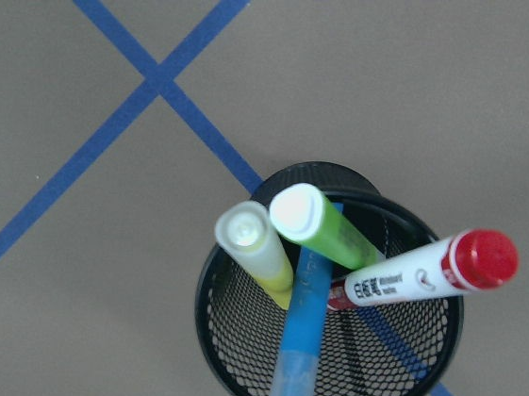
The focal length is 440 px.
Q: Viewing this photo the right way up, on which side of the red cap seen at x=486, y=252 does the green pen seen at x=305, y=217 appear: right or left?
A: left
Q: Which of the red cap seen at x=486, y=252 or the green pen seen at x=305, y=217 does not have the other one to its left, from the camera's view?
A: the green pen
